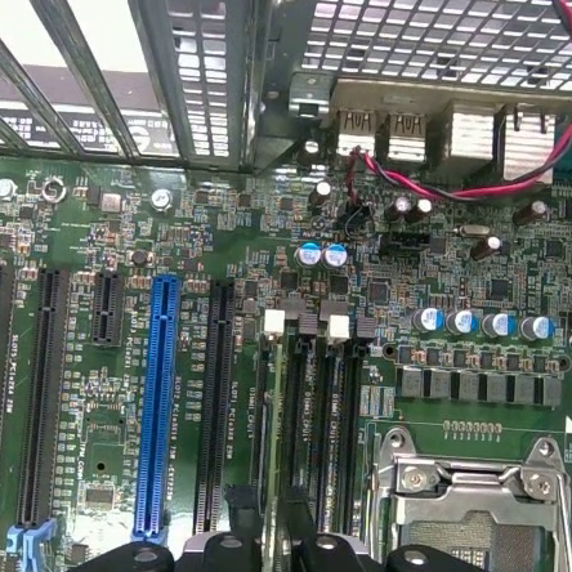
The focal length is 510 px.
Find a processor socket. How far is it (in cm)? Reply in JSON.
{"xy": [497, 515], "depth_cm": 17.8}
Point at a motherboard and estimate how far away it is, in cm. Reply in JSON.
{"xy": [117, 347], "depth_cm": 18.6}
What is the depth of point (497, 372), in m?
0.19
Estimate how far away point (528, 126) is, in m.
0.16
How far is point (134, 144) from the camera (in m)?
0.17
